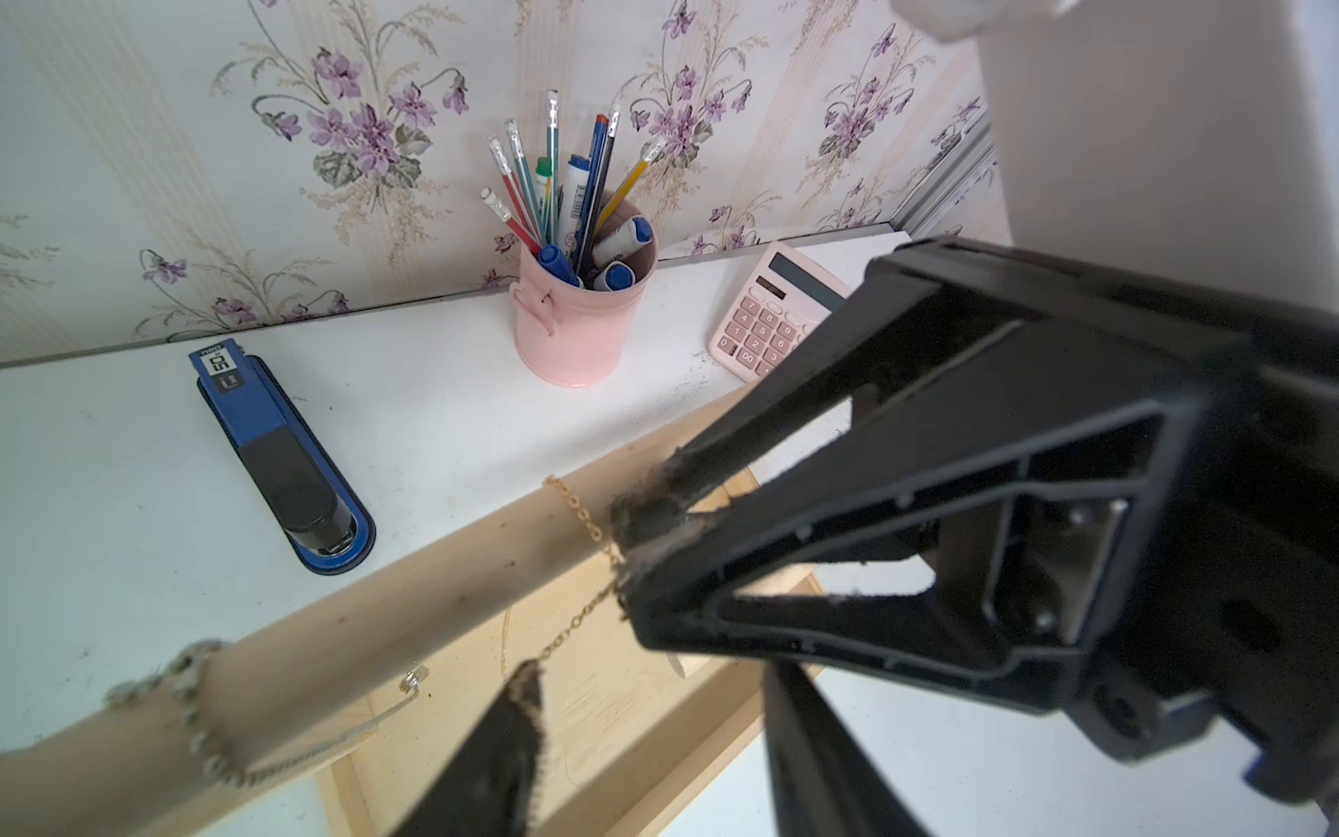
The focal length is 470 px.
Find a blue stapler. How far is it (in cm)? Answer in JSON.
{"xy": [318, 510], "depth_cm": 25.0}
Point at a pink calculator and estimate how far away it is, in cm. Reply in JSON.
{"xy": [792, 291], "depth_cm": 48.3}
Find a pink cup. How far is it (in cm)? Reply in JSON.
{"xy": [574, 323], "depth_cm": 31.9}
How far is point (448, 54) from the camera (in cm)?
27.6
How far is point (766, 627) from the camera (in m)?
0.083
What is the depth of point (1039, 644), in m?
0.079
